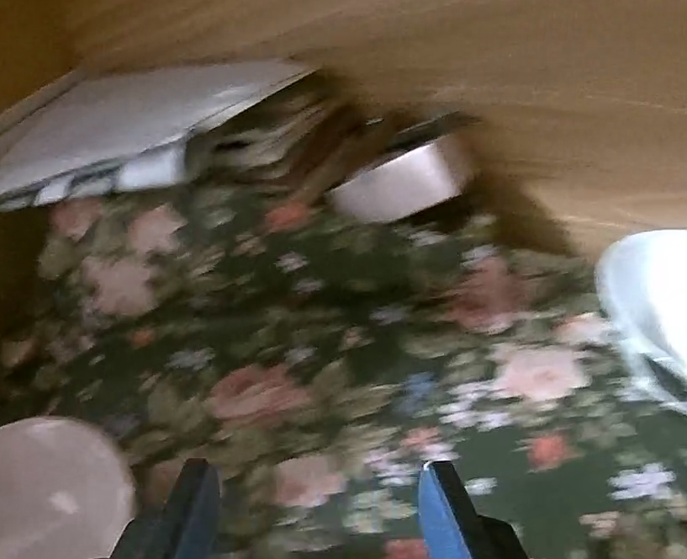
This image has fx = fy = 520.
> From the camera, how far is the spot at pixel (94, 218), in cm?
around 30.3 cm
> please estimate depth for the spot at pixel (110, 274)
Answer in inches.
around 12.5 in
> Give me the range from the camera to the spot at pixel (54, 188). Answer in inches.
around 11.1 in
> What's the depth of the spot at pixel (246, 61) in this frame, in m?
around 0.357 m
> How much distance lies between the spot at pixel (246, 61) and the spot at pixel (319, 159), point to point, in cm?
around 11.3 cm
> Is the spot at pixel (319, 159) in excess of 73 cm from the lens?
no
